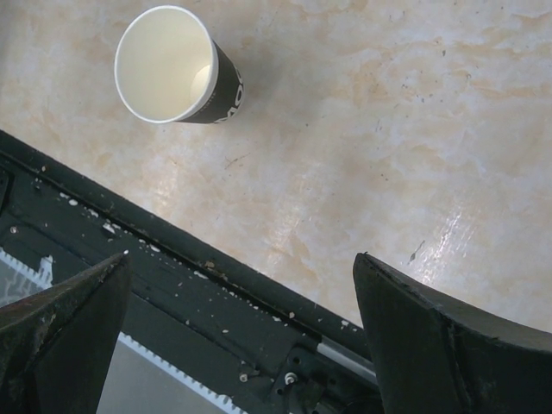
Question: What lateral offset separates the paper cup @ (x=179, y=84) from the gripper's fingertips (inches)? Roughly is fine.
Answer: Left: 3 inches

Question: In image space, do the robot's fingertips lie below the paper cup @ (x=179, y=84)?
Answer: Yes

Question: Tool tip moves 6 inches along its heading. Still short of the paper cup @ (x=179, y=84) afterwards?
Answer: Yes

